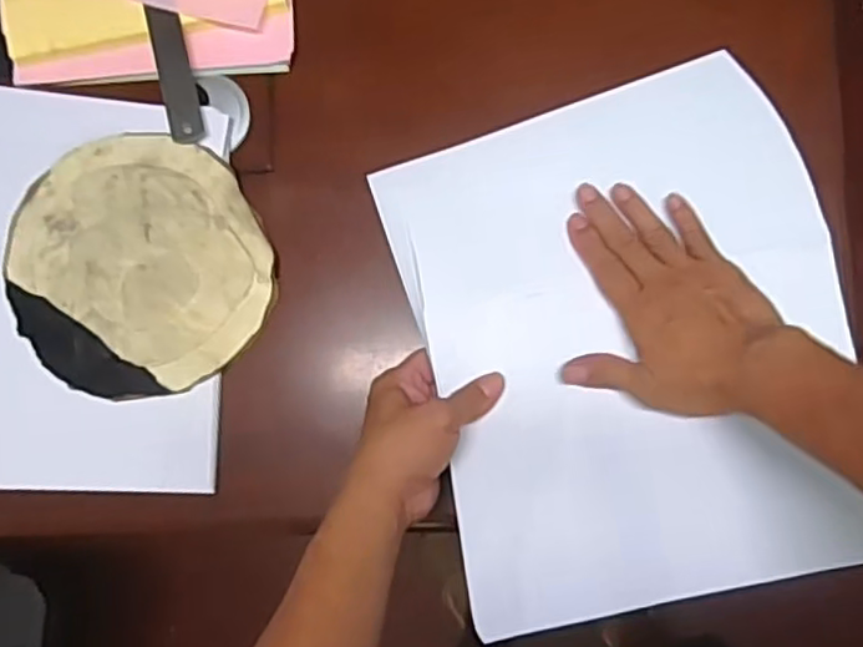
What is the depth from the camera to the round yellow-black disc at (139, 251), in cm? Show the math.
Opposite edges: (2, 267), (275, 267)
Real size across the view ≈ 19.9 cm
Size in pixels = 275 - 2 = 273 px
Focal length ≈ 780 px
Distance from the camera = focal length · real size / size in pixels = 780 · 19.9 / 273 = 56.9 cm
